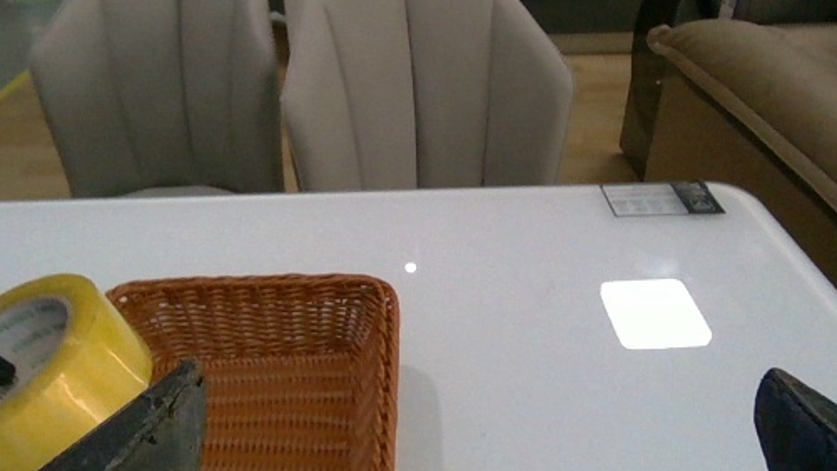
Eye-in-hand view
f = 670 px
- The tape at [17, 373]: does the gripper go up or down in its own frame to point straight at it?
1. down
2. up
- 1.
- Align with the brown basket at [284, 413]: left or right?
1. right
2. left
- 2.
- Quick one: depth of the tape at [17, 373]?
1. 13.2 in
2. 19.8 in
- 1.
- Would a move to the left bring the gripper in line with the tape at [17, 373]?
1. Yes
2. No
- 1.
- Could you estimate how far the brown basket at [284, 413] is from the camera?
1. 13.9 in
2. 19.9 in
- 2.
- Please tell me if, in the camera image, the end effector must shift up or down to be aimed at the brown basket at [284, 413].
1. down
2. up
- 1.
